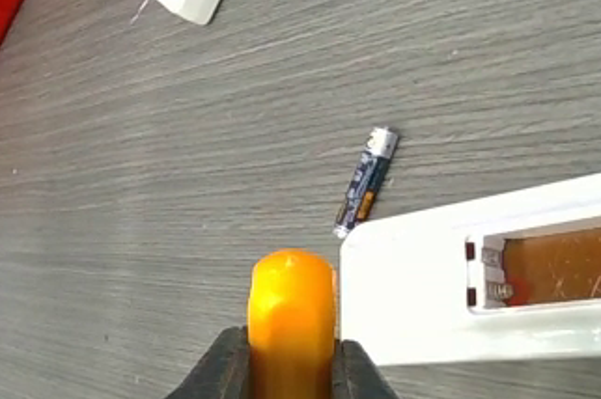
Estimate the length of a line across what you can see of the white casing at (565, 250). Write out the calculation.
Real span ≈ 4.7 cm
Edges: (563, 183), (569, 357)
Span in pixels = √((569 - 563)² + (357 - 183)²) = 174 px
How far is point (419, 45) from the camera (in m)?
0.262
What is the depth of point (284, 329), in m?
0.123
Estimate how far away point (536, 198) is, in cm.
20.4
